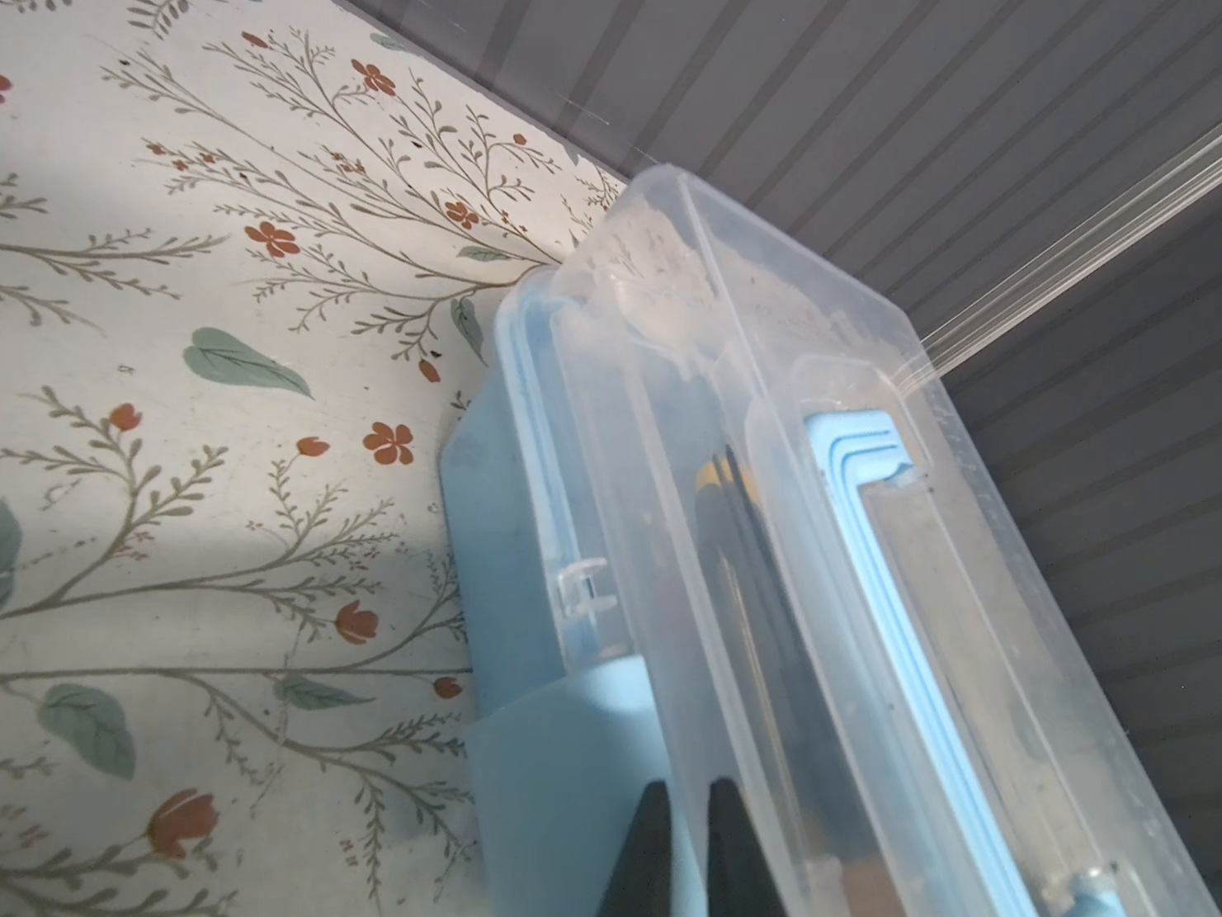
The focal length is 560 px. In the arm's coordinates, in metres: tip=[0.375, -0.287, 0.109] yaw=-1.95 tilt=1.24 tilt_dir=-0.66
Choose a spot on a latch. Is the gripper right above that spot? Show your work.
Latch: pixel (562, 755)
Going straight down, the gripper lands at: (460, 880)
Offset right in the image ≈ -0.015 m, ignoring height (the point only appears right of the landing spot because of the viewpoint)
Offset up in the image ≈ 0.011 m
Image right, in the arm's axes = (cos(yaw), sin(yaw)) = (cos(-1.95), sin(-1.95)) = (-0.370, -0.929)
Image up, in the arm's axes = (-sin(yaw), cos(yaw)) = (0.929, -0.370)
Move = offset right × image right + offset up × image up = -0.015 × (-0.370, -0.929) + 0.011 × (0.929, -0.370) = (0.016, 0.010) m
Target = tip + move = (0.375, -0.287) + (0.016, 0.010) = (0.391, -0.277) m
Length of the move = √(0.016² + 0.010²) = 0.019 m
Lined up (within 0.02 m)? 0.019 < 0.02, so yes
